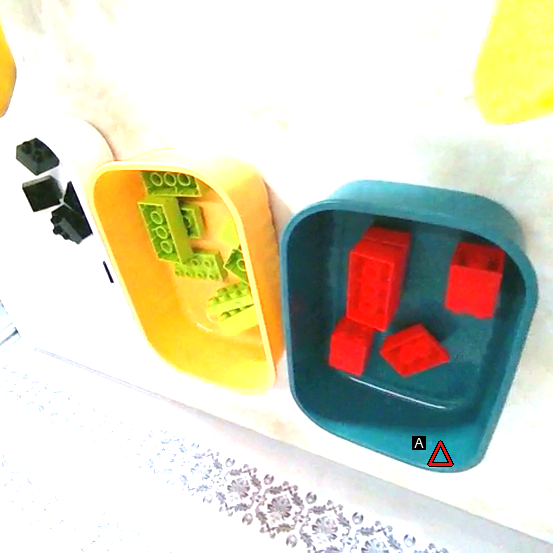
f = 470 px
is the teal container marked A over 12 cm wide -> yes
